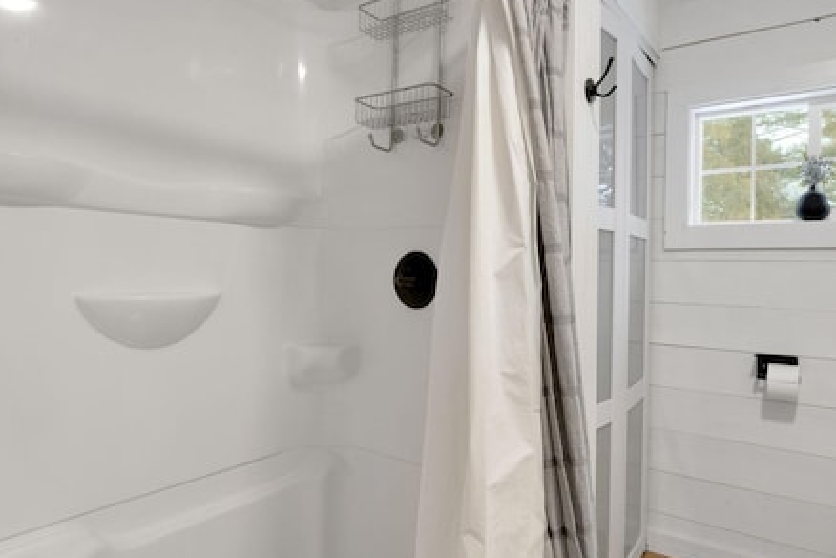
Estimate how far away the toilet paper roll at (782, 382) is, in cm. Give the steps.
Endpoints: (782, 364), (782, 401)
Actual span ≈ 13.5 cm
Apparent span = 401 − 364 = 37 px
Focal length ≈ 520 px
Depth = focal length × actual span / apparent span = 520 × 13.5 / 37 = 189.7 cm
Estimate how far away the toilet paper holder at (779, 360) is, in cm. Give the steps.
Endpoints: (754, 365), (798, 365)
Actual span ≈ 16.5 cm
Apparent span = 798 − 754 = 44 px
Depth = focal length × actual span / apparent span = 520 × 16.5 / 44 = 195.0 cm
